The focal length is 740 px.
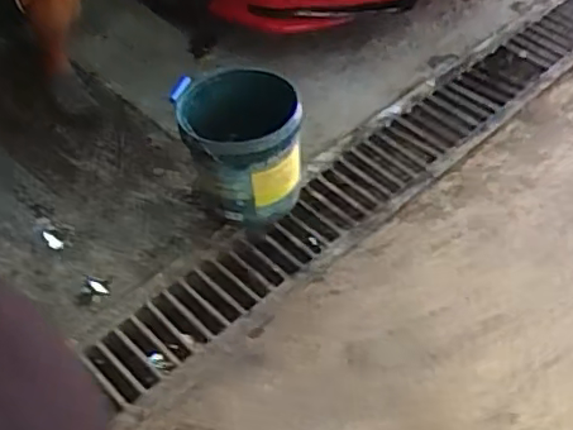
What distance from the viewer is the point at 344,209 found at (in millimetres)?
2011

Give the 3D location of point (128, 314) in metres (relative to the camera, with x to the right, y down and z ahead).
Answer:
(-0.391, 0.246, 1.839)

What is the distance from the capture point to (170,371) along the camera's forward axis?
5.699ft

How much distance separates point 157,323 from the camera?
6.019ft

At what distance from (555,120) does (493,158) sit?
10.60 inches

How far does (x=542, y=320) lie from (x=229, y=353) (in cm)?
72.9

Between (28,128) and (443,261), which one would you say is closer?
(443,261)

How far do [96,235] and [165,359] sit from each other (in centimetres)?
40.6

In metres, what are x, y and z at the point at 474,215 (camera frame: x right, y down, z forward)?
(0.491, 0.002, 1.926)

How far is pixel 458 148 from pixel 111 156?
100.3 centimetres

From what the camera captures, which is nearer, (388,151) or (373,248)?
(373,248)

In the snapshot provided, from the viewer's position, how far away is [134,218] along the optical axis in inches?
82.39

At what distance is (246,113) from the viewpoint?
1.843 m

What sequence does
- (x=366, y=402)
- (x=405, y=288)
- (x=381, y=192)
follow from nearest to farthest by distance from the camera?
(x=366, y=402) → (x=405, y=288) → (x=381, y=192)

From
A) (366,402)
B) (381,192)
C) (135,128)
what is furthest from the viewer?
(135,128)

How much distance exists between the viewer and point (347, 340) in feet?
5.589

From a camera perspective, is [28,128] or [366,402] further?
[28,128]

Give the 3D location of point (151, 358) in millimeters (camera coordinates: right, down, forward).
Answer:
(-324, 344, 1782)

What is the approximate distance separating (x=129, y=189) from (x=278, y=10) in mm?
708

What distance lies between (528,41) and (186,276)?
53.58 inches

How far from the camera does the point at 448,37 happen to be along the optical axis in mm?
2307

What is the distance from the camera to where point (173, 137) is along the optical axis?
2.178 metres

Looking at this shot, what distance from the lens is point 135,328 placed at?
6.007ft
